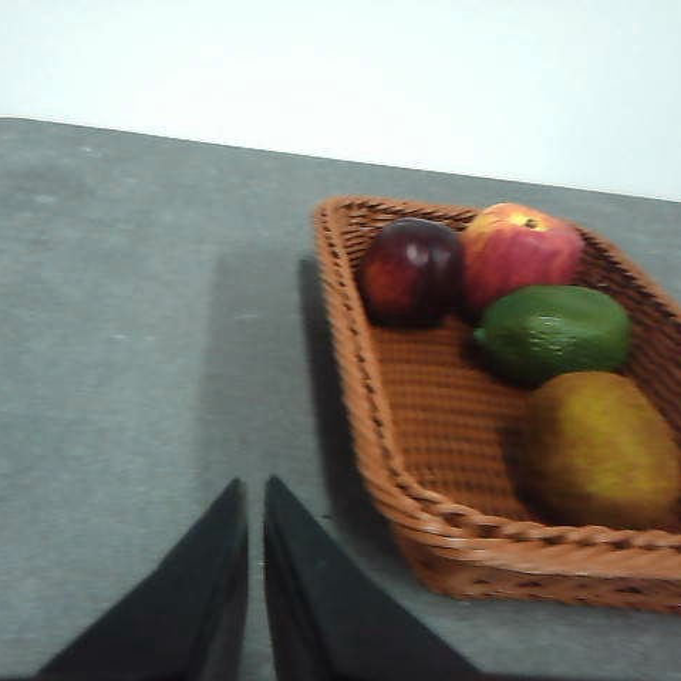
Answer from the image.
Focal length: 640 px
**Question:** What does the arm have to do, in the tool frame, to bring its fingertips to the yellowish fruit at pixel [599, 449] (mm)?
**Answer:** 130 right, 55 down, 114 forward

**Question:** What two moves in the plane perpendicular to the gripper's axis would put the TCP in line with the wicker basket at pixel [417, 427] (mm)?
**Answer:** 78 right, 80 down

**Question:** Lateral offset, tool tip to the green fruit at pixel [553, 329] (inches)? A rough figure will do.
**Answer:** 6 right

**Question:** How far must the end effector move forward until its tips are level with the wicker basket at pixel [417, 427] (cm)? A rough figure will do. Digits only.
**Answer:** 18

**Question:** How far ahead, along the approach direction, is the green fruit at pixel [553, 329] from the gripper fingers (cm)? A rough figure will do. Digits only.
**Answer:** 21

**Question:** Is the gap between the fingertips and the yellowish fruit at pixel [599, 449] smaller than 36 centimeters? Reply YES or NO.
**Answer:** YES.

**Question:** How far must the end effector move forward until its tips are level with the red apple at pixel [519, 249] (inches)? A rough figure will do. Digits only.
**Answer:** 10

